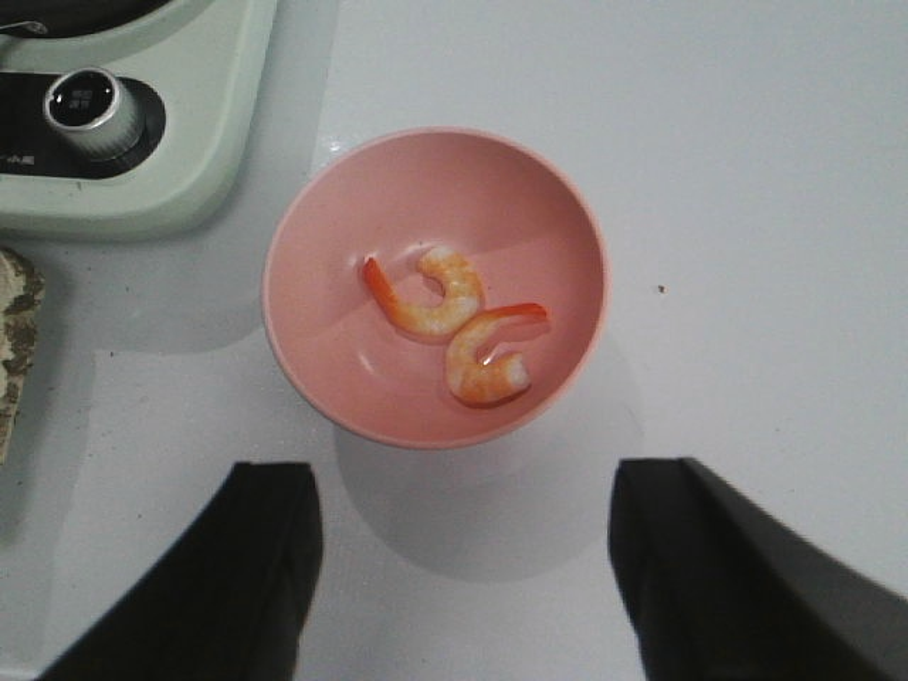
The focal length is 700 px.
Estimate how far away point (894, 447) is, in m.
0.296
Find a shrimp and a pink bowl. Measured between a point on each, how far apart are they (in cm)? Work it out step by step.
Shrimp: at (480, 383), depth ≈ 29.5 cm
Pink bowl: at (414, 190), depth ≈ 30.9 cm
Difference across the image ≈ 8.9 cm
Depth difference = 30.9 - 29.5 = 1.4 cm
Total distance = √(difference across the image² + depth difference²) = √(8.9² + 1.4²) = 9.0 cm
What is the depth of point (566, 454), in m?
0.303
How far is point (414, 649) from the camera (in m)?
0.281
